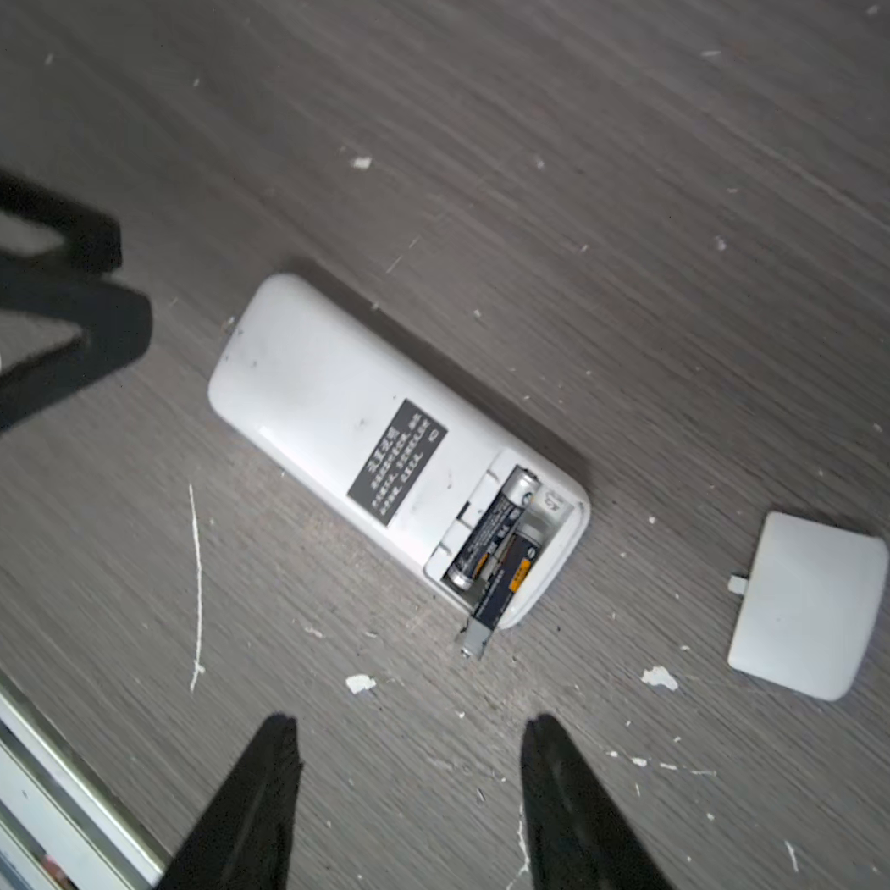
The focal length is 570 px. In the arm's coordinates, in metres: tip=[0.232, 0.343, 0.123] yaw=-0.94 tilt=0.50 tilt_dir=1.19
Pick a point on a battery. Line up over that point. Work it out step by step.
Battery: pixel (514, 498)
Going straight down, the gripper lands at: (489, 574)
Gap right in the picture ≈ 0.008 m
Gap up in the picture ≈ 0.023 m
Picture right, in the arm's axes = (cos(yaw), sin(yaw)) = (cos(-0.94), sin(-0.94)) = (0.590, -0.808)
Picture up, in the arm's axes = (-sin(yaw), cos(yaw)) = (0.808, 0.590)
Move = gap right * picture right + gap up * picture up = 0.008 * (0.590, -0.808) + 0.023 * (0.808, 0.590) = (0.023, 0.007) m
New position = tip + move = (0.232, 0.343) + (0.023, 0.007) = (0.255, 0.350) m
Length of the move = sqrt(0.023^2 + 0.007^2) = 0.024 m
Lined up already (within 0.02 m)? 0.024 >= 0.02, so no
